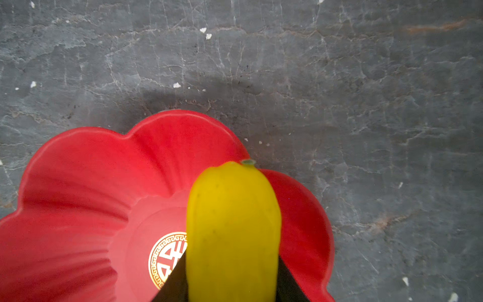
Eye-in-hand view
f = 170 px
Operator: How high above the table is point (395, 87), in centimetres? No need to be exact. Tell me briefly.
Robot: Measured up from the table, point (395, 87) is at 0 centimetres.
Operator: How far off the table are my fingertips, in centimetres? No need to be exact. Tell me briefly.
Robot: The tool tip's height over the table is 7 centimetres.
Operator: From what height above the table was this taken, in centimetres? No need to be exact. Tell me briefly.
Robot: The lens's height over the table is 16 centimetres.
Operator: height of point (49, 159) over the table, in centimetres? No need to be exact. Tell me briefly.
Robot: Point (49, 159) is 5 centimetres above the table.
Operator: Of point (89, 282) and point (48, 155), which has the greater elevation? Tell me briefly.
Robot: The one that's higher is point (48, 155).
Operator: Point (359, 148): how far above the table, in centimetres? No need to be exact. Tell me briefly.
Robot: Point (359, 148) is 0 centimetres above the table.
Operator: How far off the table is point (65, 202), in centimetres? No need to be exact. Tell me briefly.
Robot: Relative to the table, the height of point (65, 202) is 3 centimetres.
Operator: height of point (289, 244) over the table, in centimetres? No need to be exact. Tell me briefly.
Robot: Relative to the table, the height of point (289, 244) is 3 centimetres.
